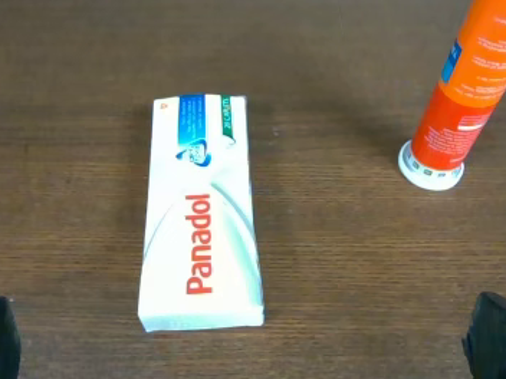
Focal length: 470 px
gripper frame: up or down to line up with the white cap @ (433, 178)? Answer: down
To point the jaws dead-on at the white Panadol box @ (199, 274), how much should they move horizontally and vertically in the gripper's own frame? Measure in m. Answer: left 0.020, down 0.059
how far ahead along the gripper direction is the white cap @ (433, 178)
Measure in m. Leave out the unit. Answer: 0.149
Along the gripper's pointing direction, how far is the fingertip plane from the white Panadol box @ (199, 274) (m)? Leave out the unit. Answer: 0.083
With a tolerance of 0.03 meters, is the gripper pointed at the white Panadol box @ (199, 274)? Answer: no
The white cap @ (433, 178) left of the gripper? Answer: no
